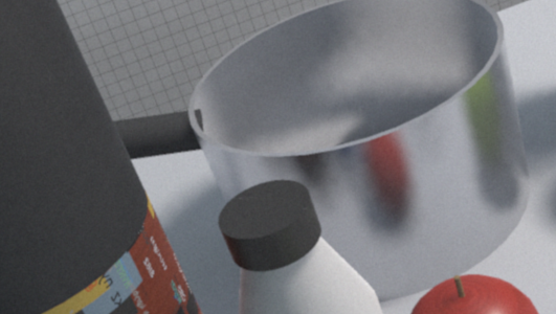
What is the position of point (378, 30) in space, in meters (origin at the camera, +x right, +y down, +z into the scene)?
(0.061, -0.076, 0.590)

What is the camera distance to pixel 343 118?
621 mm

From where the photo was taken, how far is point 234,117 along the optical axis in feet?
1.88

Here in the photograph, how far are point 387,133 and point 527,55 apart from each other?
25.3cm

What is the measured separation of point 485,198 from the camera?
0.48m

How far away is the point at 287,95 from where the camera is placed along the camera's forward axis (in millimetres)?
602

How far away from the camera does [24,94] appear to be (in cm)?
27.6

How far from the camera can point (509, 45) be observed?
26.66 inches

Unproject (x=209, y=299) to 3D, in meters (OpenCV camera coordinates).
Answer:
(-0.037, 0.078, 0.539)

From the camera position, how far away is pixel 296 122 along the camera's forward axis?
61.1cm

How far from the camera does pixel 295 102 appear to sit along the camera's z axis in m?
0.61

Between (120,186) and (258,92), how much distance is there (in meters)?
0.28

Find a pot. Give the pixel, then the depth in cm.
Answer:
(358, 87), 61.2 cm

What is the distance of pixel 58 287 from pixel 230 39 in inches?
24.74
